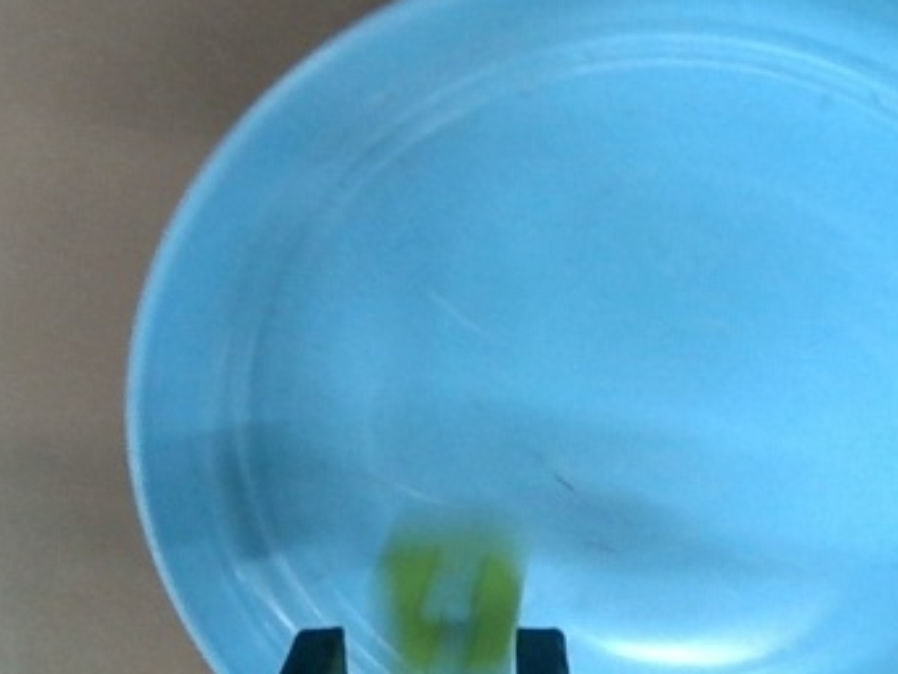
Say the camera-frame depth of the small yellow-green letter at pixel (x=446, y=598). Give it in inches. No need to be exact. 9 inches
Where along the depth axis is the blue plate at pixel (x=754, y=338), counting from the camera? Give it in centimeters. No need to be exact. 19 centimeters
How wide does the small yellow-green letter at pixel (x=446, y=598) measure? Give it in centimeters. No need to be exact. 3 centimeters
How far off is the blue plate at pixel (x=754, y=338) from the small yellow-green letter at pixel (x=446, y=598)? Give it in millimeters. 87 millimeters
